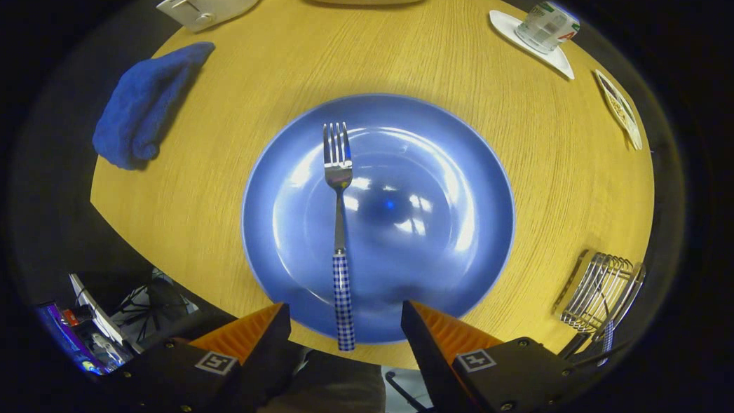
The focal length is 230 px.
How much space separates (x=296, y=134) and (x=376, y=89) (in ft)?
0.287

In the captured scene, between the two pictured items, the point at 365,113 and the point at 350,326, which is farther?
the point at 365,113

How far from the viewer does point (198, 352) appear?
0.054 metres

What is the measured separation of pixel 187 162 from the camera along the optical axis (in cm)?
18.7

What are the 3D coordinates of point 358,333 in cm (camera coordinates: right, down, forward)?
(-0.5, 11.2, 15.3)

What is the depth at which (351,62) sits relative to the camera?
181 mm

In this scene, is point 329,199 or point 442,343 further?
point 329,199

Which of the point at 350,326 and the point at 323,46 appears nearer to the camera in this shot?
the point at 350,326

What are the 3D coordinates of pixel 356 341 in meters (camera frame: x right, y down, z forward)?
(-0.006, 0.115, 0.144)

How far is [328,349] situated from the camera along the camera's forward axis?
0.181 metres

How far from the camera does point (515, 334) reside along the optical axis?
0.174 metres

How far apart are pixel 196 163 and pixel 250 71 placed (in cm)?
12.8

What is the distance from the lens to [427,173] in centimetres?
17.2

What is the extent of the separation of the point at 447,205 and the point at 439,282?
0.071 m

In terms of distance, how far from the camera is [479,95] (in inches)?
6.97

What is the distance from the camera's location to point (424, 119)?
164 millimetres

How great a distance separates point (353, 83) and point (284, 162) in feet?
0.345

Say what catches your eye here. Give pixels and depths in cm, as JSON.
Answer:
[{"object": "plate", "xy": [441, 167], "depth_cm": 17.1}]
